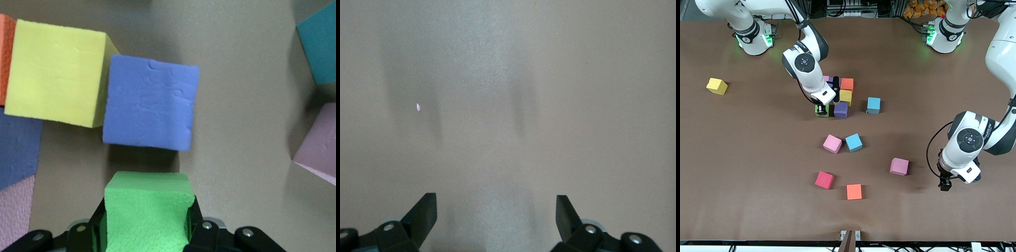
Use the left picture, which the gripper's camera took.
Estimate the camera's range to point (x=16, y=139).
Answer:
6.6 inches.
9 inches — is the green block located at (x=146, y=219) closer than that to the camera? Return a boolean.
Answer:
True
Depth reading at point (x=191, y=193)?
Answer:
5.5 inches.
Can you estimate how far point (x=16, y=139) is from the green block located at (x=146, y=219)?
Answer:
4.7 inches.
I need the actual distance from point (x=30, y=177) to point (x=191, y=193), not the on-screen one.
Answer:
6.0 inches.
Which of these is closer to the viewer: point (x=30, y=177) or point (x=134, y=212)?
Answer:
Point (x=134, y=212).
How far is point (x=9, y=64) from where the picture was taken?
Answer:
5.8 inches.
